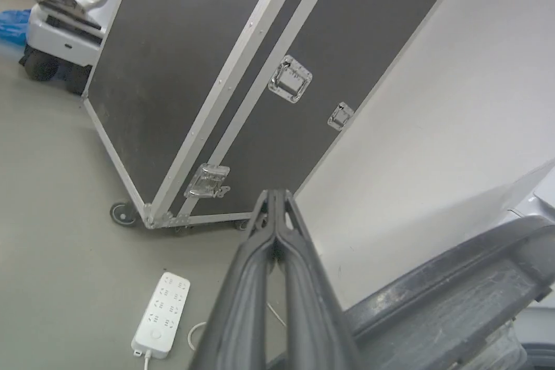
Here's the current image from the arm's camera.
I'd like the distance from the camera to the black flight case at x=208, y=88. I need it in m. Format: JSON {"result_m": 0.636}
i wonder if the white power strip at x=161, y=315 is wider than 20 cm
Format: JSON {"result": false}
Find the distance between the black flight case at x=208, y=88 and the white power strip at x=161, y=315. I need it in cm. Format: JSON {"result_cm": 62.4}
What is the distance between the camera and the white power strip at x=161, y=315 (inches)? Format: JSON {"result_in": 27.3}
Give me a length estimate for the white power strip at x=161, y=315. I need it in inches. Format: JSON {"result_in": 9.2}
